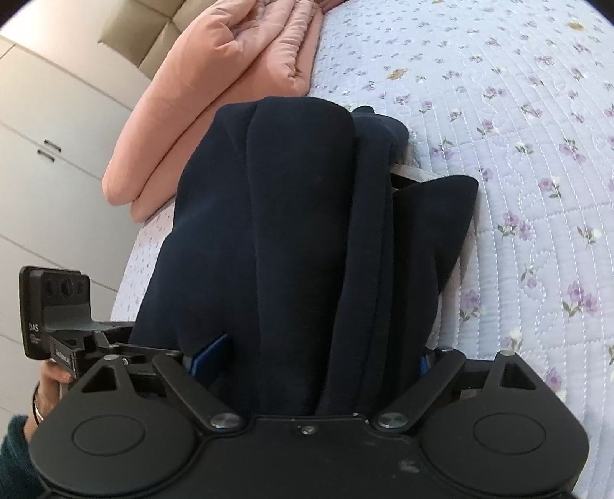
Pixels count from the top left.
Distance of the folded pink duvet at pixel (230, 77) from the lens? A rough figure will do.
Roughly 382 millimetres from the viewpoint.

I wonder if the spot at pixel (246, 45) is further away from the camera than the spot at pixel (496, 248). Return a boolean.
true

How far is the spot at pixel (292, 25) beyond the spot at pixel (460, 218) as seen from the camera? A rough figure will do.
Around 301 millimetres deeper.

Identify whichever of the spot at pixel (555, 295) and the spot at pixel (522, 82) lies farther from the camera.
It's the spot at pixel (522, 82).

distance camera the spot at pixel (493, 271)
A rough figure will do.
It's about 112 millimetres away.

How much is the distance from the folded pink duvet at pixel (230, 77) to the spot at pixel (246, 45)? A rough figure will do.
I get 64 millimetres.

